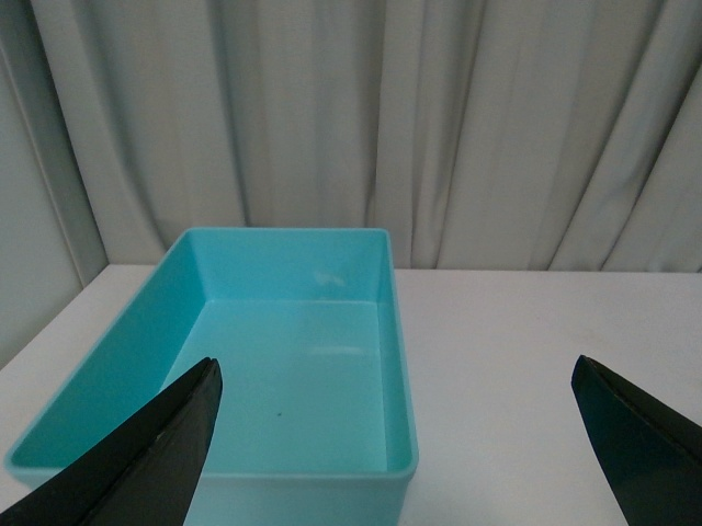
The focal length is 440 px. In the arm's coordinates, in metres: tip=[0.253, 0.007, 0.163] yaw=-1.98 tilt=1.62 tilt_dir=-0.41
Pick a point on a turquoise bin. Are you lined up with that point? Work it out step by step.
Turquoise bin: pixel (398, 362)
Going straight down, the gripper lands: below the image
Offset right in the image ≈ 0.031 m
Offset up in the image ≈ 0.179 m
Image right, in the arm's axes = (cos(yaw), sin(yaw)) = (cos(-1.98), sin(-1.98)) = (-0.398, -0.917)
Image up, in the arm's axes = (-sin(yaw), cos(yaw)) = (0.917, -0.398)
Move = offset right × image right + offset up × image up = 0.031 × (-0.398, -0.917) + 0.179 × (0.917, -0.398) = (0.152, -0.100) m
Target = tip + move = (0.253, 0.007) + (0.152, -0.100) = (0.405, -0.093) m
Length of the move = √(0.152² + (-0.100)²) = 0.182 m
Lined up (within 0.02 m)? 0.182 ≥ 0.02, so no
